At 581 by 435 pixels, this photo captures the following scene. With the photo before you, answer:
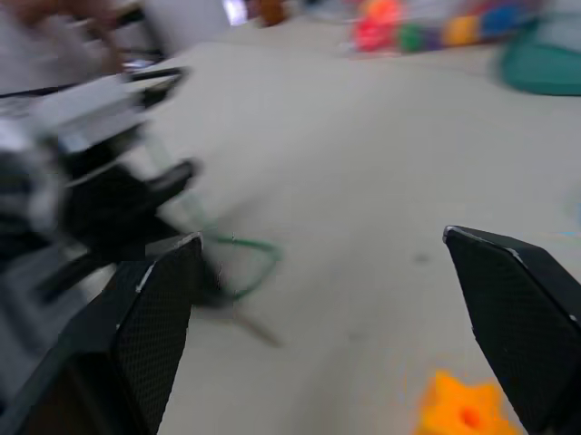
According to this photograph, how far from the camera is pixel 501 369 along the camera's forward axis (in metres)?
0.077

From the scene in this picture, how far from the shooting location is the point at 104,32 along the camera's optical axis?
93.5cm

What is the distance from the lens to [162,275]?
0.074m

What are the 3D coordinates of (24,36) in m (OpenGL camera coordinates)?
(-0.623, 0.414, -0.819)

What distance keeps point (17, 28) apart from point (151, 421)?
1067 millimetres

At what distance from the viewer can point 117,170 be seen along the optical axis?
189 millimetres

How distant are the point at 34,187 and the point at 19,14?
40.17 inches

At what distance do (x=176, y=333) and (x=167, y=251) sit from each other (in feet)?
0.062

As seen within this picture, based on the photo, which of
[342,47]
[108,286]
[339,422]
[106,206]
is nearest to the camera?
[108,286]

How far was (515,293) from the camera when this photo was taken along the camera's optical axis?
0.229ft

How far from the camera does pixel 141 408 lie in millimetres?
62

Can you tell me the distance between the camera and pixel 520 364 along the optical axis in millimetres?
70

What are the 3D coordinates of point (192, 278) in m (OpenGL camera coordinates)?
(-0.026, -0.017, -0.095)

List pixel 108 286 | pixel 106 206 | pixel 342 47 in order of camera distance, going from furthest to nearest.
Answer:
pixel 342 47 → pixel 106 206 → pixel 108 286

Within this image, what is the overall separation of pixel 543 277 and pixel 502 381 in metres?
0.028

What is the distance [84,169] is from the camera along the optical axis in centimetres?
18.0

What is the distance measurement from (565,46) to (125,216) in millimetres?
410

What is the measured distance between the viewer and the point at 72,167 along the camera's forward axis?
0.172m

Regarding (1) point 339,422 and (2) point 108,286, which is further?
(1) point 339,422

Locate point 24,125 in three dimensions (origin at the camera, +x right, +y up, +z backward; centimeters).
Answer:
(-11.9, 3.9, -15.6)

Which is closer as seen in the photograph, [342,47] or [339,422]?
[339,422]

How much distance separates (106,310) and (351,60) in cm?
47.1

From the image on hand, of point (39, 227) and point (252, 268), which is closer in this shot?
point (39, 227)
